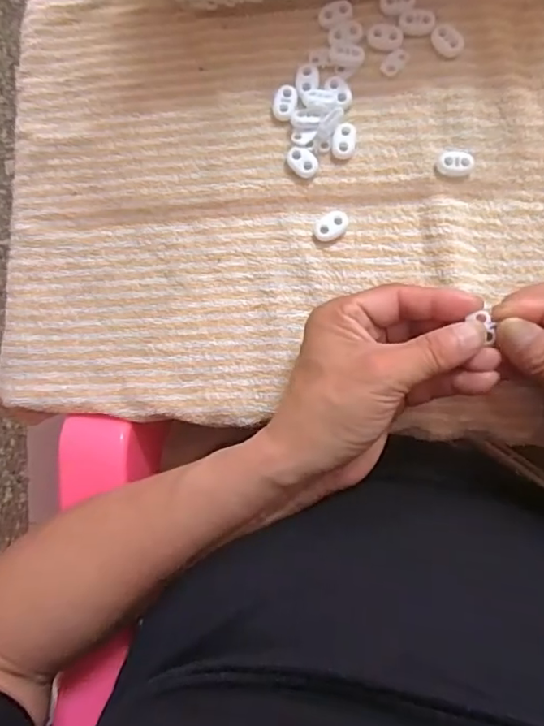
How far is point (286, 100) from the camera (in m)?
0.353
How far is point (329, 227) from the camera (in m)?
0.347
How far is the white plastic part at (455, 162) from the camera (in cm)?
34.1
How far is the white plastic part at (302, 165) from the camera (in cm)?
35.4
